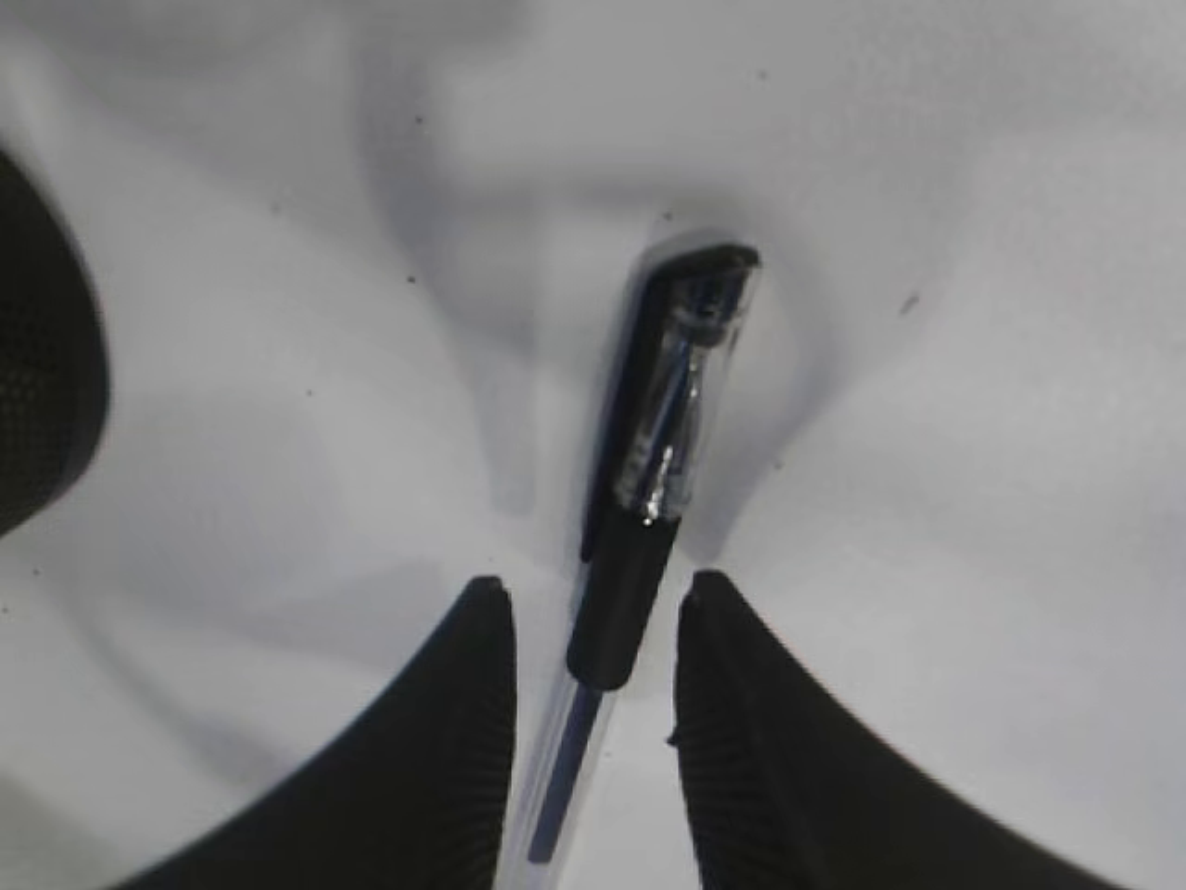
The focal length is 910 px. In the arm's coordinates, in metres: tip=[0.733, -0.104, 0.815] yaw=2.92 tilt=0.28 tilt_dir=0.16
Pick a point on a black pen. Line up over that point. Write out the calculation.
Black pen: at (693, 297)
Going straight down, the gripper lands at: (600, 562)
Offset right in the picture ≈ 0.011 m
Offset up in the picture ≈ 0.039 m
Picture right, in the arm's axes = (cos(yaw), sin(yaw)) = (cos(2.92), sin(2.92)) = (-0.976, 0.220)
Picture up, in the arm's axes = (-sin(yaw), cos(yaw)) = (-0.220, -0.976)
Move = offset right × picture right + offset up × picture up = 0.011 × (-0.976, 0.220) + 0.039 × (-0.220, -0.976) = (-0.019, -0.036) m
Target = tip + move = (0.733, -0.104) + (-0.019, -0.036) = (0.714, -0.140) m
Length of the move = √((-0.019)² + (-0.036)²) = 0.041 m
Lined up to begin with (within 0.02 m)? 0.041 ≥ 0.02, so no
